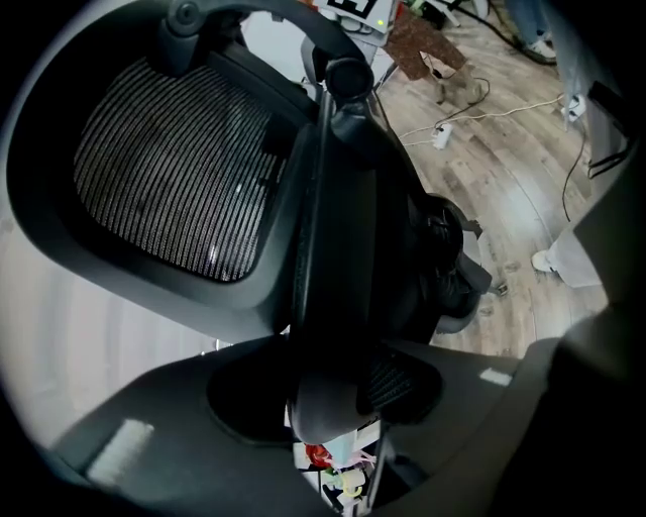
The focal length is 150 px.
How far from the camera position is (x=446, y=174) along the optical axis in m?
0.864

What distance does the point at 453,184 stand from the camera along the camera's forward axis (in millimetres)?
823

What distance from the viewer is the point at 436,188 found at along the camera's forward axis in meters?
0.933

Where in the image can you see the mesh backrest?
(171,172)

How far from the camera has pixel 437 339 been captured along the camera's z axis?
0.774 meters

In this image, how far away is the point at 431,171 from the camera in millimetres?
969

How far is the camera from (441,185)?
0.898 meters

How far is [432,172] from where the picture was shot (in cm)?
96.2

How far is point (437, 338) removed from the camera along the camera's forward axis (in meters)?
0.776

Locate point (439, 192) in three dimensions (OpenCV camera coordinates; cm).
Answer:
(85.4, -48.3, 91.3)
